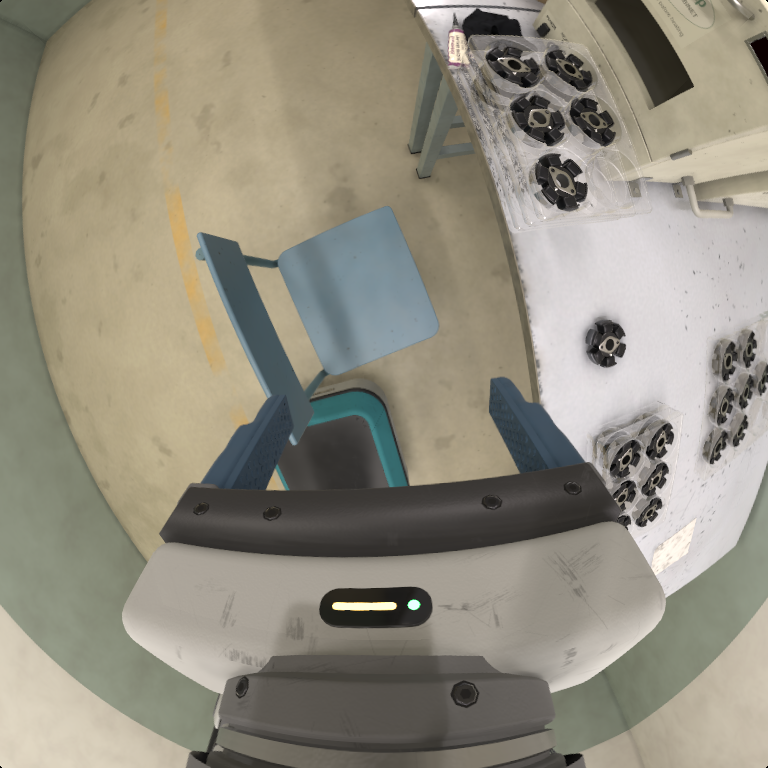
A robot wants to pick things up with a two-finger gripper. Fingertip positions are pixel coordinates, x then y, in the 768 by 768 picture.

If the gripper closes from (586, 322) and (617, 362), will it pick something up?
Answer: Yes

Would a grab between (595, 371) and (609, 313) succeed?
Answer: Yes

